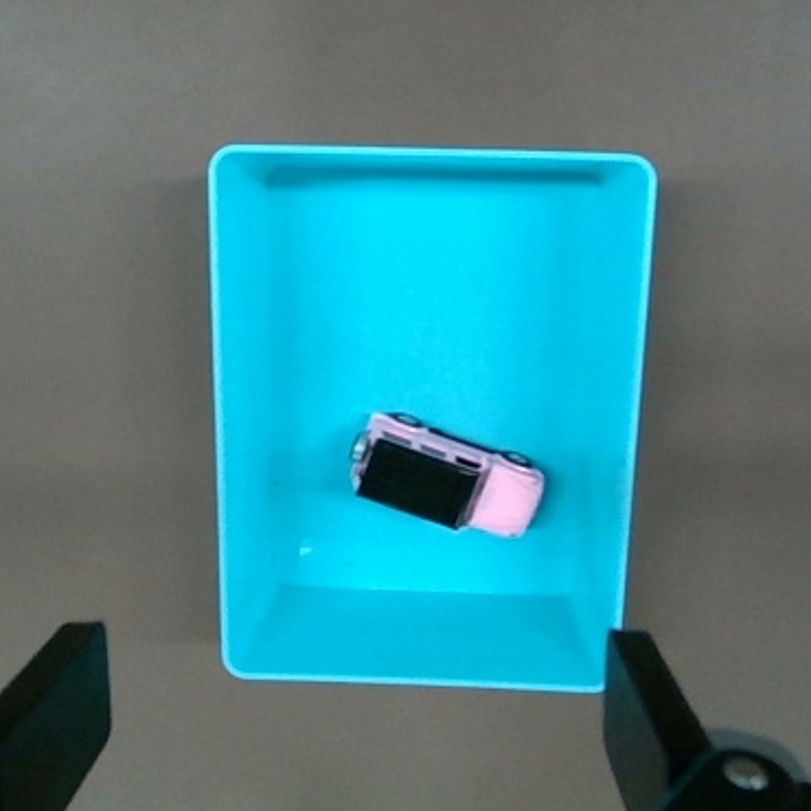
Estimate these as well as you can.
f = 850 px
Input: how much distance between gripper fingers and the pink jeep toy near (410, 467)
Use cm.
Output: I'd put it at 37.5 cm.
